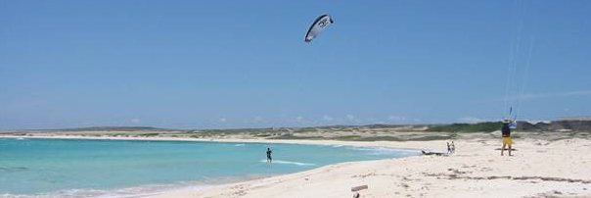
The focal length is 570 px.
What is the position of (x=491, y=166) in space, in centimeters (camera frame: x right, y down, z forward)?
(538, 184, 1550)

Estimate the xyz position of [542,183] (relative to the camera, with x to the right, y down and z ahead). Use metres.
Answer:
(4.46, 1.53, 10.21)

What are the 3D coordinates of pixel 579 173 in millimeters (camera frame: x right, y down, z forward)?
(6202, 1633, 12344)

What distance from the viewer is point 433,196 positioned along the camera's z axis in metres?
9.45

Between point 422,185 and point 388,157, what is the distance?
26.0 meters

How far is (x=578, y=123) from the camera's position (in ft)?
216

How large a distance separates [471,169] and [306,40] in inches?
305

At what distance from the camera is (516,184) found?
33.5ft

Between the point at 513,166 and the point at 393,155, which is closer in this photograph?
the point at 513,166

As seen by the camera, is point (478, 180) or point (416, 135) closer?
point (478, 180)

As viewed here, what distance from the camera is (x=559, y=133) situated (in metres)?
54.2

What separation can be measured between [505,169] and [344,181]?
4.45 meters

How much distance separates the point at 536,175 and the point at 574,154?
10.8m

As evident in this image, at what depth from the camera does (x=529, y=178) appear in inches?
441

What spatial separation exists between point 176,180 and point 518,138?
1315 inches

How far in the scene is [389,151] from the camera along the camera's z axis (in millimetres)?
46156

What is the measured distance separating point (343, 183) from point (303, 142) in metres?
60.3

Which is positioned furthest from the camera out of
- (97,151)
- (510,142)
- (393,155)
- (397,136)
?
(397,136)

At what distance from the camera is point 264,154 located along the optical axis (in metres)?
44.5

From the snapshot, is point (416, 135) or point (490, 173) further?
point (416, 135)

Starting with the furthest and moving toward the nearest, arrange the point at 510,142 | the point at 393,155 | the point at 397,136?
the point at 397,136 → the point at 393,155 → the point at 510,142

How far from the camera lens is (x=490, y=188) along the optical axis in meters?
9.83

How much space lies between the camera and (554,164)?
15.1 m
